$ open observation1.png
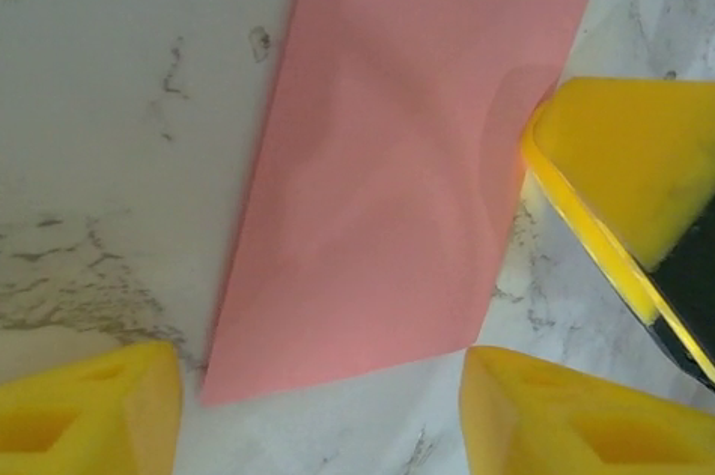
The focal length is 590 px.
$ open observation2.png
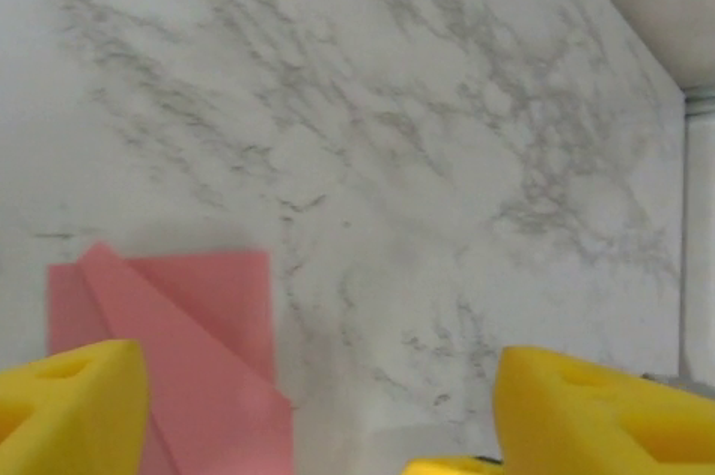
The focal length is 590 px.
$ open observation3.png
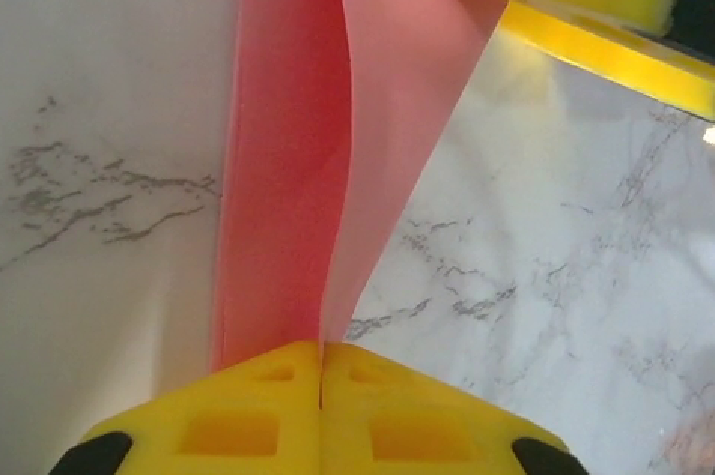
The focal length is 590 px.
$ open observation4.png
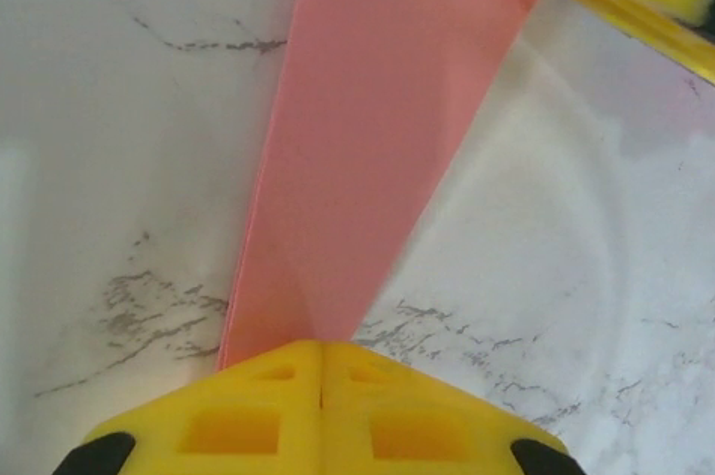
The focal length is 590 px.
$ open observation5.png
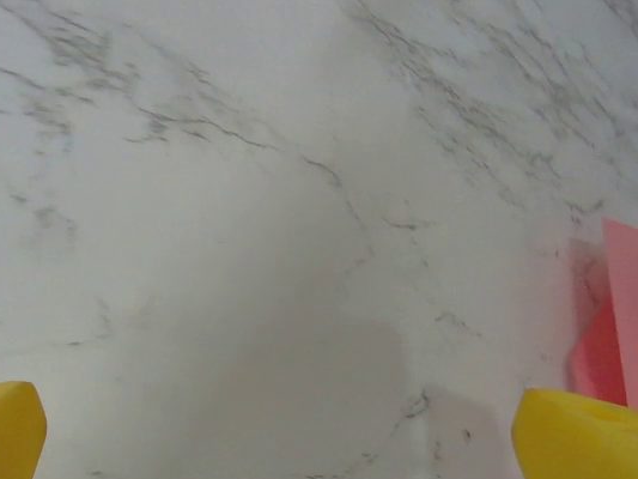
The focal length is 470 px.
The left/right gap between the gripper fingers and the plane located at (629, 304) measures 145 mm to the right.
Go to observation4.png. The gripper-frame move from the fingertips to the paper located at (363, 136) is 6 mm to the right, 34 mm up and 18 mm forward.
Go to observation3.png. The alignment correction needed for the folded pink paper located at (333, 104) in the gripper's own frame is 1 mm to the right and 38 mm up.
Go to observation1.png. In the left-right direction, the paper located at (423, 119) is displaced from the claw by 21 mm to the right.
